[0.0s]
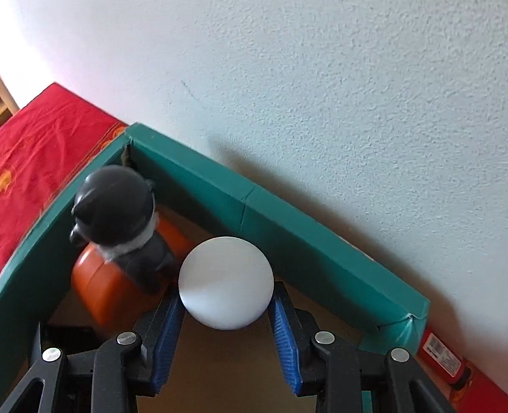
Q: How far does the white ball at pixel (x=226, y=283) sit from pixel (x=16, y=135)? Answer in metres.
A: 0.283 metres
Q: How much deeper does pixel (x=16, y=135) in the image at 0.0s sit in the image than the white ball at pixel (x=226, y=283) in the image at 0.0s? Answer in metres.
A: 0.086 metres
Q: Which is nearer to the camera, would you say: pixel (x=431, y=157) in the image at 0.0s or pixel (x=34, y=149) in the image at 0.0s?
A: Pixel (x=431, y=157) in the image at 0.0s
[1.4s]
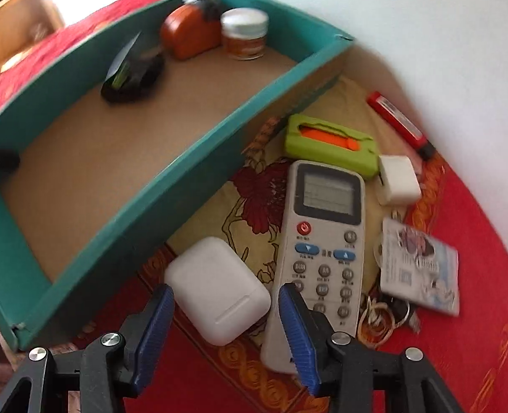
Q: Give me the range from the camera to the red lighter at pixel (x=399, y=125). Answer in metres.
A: 0.195 metres
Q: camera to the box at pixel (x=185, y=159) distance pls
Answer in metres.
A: 0.112 metres
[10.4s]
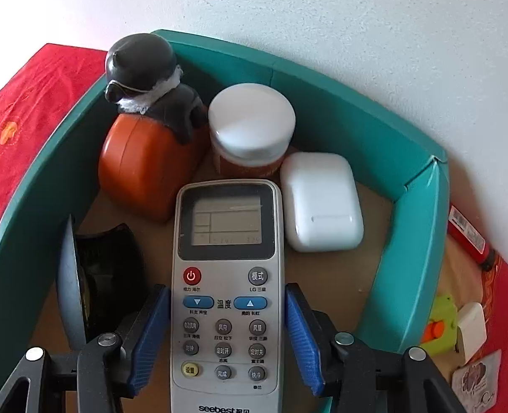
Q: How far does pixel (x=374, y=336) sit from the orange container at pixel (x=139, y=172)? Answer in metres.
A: 0.126 metres
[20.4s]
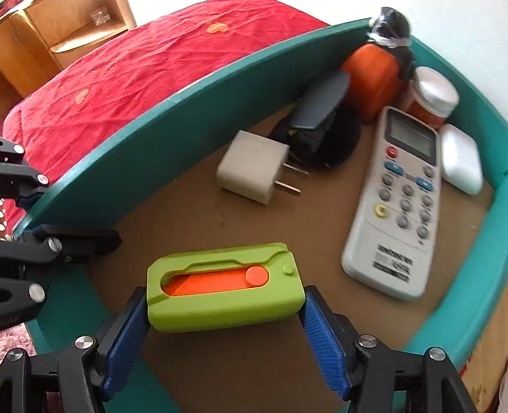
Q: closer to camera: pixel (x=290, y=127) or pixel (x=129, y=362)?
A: Pixel (x=129, y=362)
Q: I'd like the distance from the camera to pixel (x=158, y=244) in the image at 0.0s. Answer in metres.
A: 0.098 metres
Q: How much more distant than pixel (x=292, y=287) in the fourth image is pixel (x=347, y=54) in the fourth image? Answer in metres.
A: 0.061 metres
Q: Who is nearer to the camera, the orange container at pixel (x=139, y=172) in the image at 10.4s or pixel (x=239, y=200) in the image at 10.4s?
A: The orange container at pixel (x=139, y=172) in the image at 10.4s
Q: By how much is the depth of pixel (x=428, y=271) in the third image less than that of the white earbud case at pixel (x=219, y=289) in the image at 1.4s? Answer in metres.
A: 0.030 metres
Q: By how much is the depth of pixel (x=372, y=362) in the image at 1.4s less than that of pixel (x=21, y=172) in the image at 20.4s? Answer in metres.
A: 0.025 metres
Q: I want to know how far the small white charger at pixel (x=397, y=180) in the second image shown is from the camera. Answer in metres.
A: 0.164 metres
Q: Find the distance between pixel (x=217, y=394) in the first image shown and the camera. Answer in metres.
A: 0.114 metres
